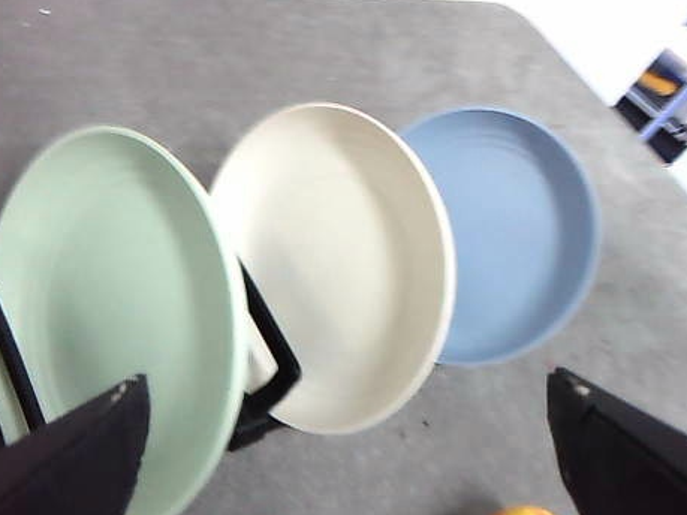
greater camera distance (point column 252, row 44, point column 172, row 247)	point column 252, row 44
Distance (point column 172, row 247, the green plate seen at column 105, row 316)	0.065m
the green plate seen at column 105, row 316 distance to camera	0.366m
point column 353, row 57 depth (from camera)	0.795m
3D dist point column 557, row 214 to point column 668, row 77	1.517m
